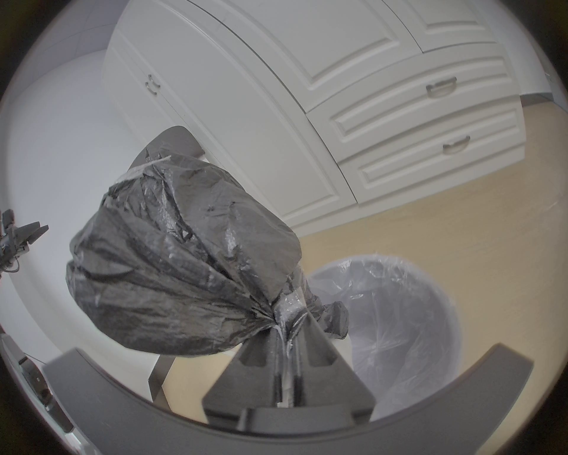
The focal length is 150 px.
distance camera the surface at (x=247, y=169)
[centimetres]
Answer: 59.6
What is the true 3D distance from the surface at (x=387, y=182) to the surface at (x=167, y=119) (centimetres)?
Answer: 96.3
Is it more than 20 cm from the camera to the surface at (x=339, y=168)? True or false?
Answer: true
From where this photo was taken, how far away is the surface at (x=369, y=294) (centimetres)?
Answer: 19.2
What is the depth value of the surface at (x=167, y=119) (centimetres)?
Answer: 50.9
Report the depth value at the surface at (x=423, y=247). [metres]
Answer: 0.339
